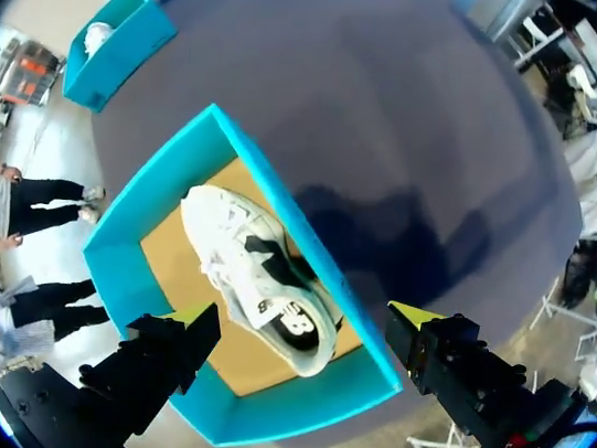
From the viewpoint of this photo, the white shoe at column 263, row 279 is 9.5 inches away.
From the lens, pixel column 290, row 20 is about 13.3 inches away.
From the look of it, pixel column 446, row 172 is 12.5 inches from the camera.
